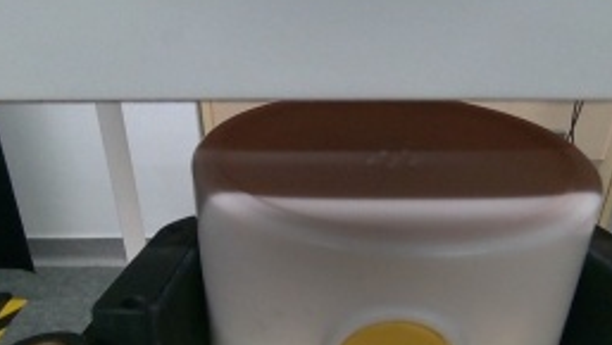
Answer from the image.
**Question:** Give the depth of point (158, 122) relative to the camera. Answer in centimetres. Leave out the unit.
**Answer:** 141.3

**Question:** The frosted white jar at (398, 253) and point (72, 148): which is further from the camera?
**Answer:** point (72, 148)

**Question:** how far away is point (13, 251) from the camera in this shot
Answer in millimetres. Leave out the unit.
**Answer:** 1298

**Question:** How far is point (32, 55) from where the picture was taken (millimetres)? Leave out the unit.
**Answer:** 63

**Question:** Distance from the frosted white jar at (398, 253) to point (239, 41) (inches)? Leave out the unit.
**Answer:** 1.2

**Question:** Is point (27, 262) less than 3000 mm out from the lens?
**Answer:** Yes

